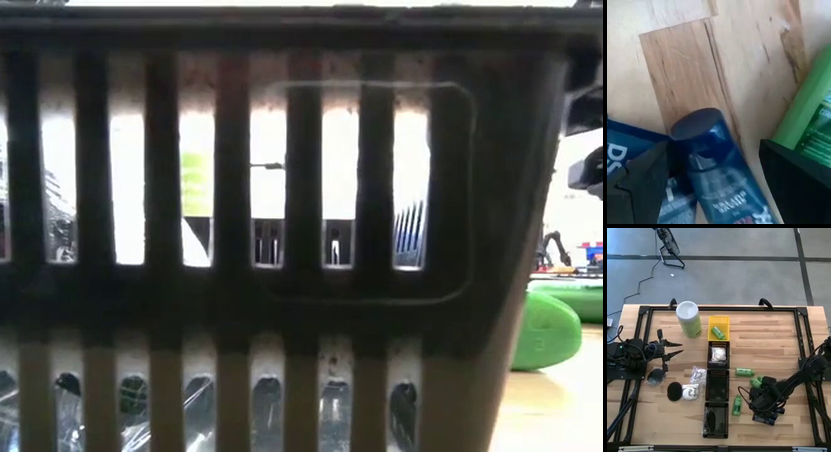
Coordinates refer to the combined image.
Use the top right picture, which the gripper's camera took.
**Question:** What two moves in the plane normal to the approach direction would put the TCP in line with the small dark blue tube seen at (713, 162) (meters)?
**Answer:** 0.004 m left and 0.001 m down

